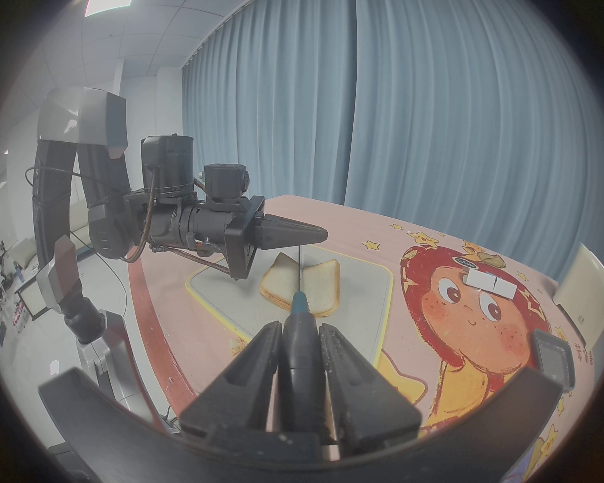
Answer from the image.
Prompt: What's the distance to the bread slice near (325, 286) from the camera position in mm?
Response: 178

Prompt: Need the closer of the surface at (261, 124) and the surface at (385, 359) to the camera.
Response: surface at (385, 359)

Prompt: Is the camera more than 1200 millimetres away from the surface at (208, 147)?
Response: Yes

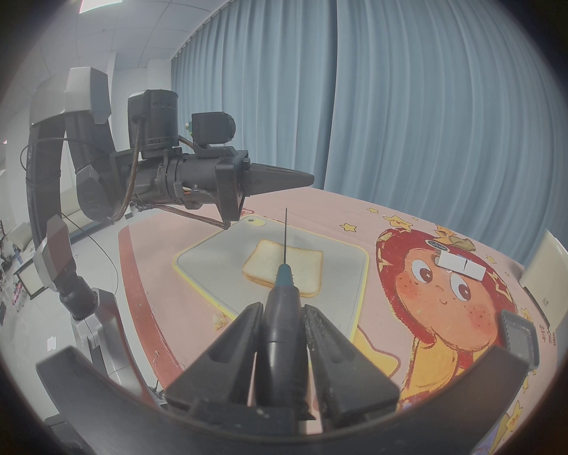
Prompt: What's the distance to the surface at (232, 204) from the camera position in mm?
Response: 131

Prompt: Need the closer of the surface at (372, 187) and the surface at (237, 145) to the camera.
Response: surface at (372, 187)

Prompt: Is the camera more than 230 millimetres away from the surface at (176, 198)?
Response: No

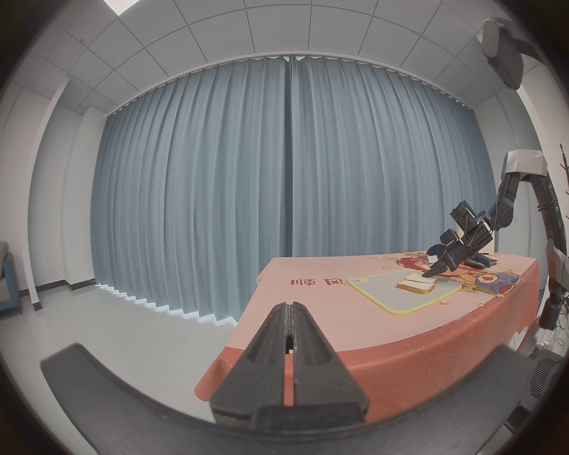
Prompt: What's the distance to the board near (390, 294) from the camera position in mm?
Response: 278

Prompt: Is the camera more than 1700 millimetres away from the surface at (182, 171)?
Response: No

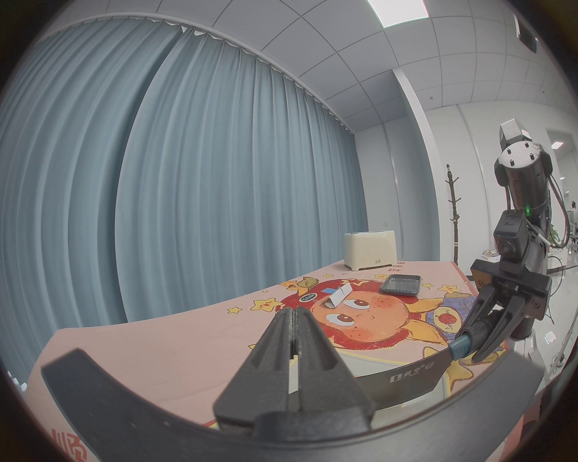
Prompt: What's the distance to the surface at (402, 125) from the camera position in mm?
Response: 2104

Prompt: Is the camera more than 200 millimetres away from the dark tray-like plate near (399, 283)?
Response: Yes

